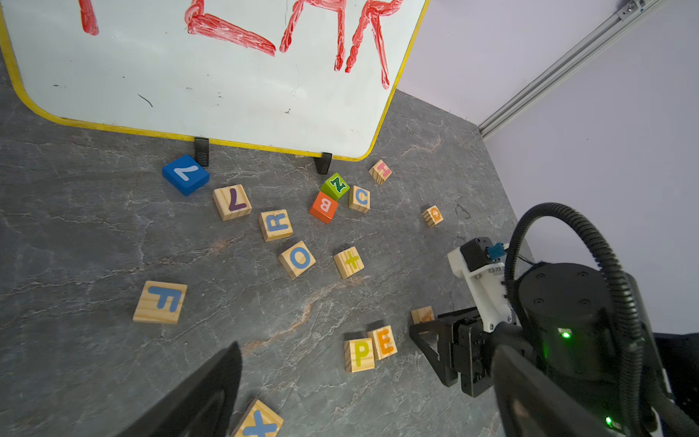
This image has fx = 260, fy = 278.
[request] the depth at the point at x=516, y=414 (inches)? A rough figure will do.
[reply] 3 in.
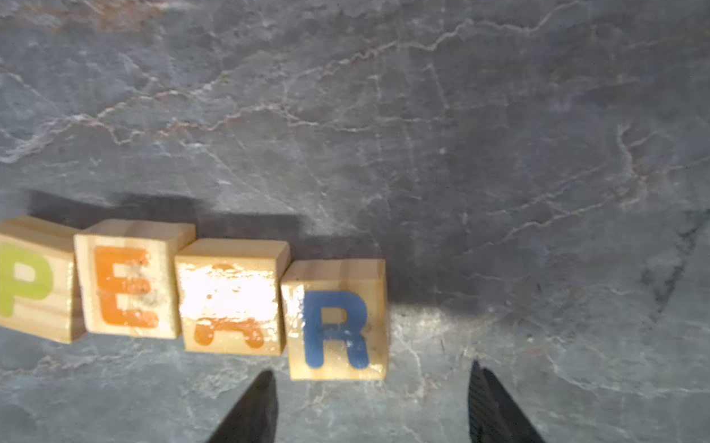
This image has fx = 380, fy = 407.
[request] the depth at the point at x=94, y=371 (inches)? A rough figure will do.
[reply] 6 in.
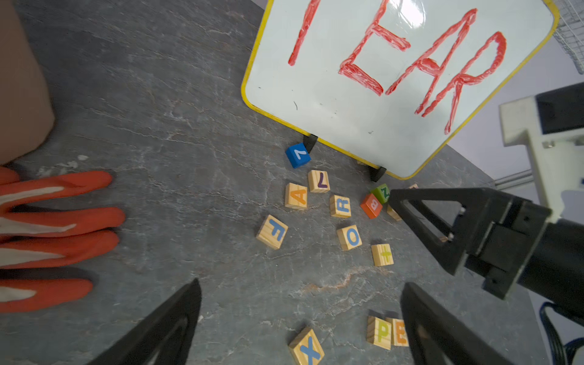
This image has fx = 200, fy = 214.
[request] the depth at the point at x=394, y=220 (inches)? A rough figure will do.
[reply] 16 in.
